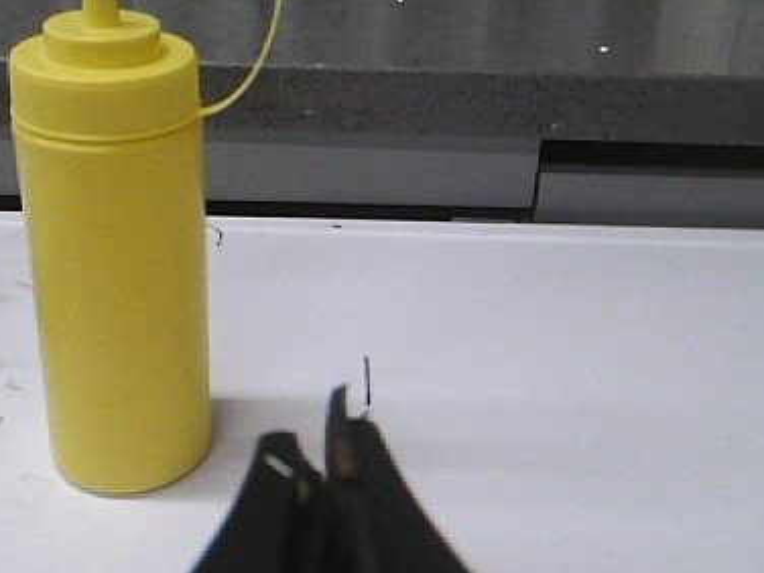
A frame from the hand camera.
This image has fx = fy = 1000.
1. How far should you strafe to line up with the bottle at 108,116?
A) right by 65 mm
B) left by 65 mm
B)
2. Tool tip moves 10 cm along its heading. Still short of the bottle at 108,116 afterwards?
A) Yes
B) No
A)
